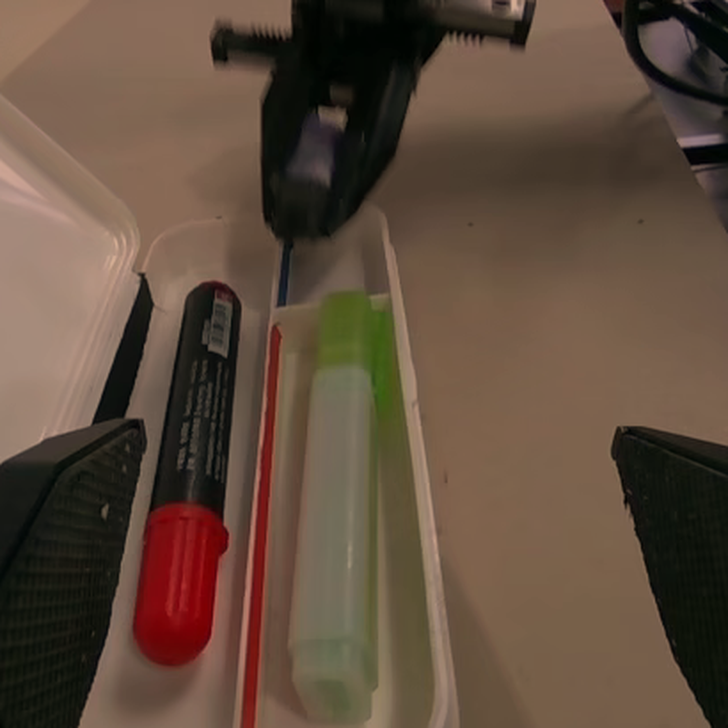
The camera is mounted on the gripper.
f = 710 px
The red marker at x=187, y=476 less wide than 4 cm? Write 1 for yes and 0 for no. 1
